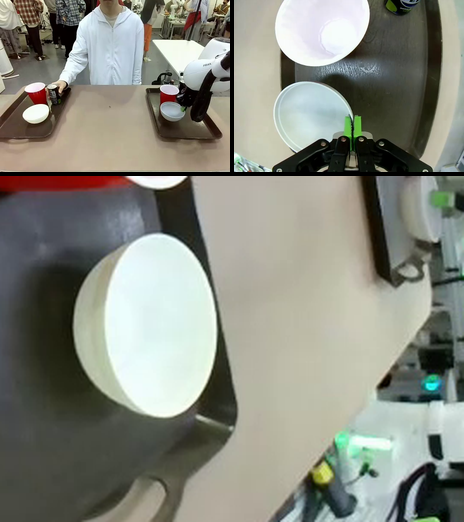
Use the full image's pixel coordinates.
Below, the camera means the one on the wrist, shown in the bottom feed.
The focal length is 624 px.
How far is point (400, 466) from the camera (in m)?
1.135
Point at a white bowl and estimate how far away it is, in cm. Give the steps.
Location: (152, 323)
Endpoints: (145, 235), (145, 414)
Span in pixels = 414 − 235 = 179 px
Actual span ≈ 10.5 cm
Depth = focal length × actual span / span in pixels = 624 × 10.5 / 179 = 36.6 cm
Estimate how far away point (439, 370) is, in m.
3.093
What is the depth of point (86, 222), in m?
0.401
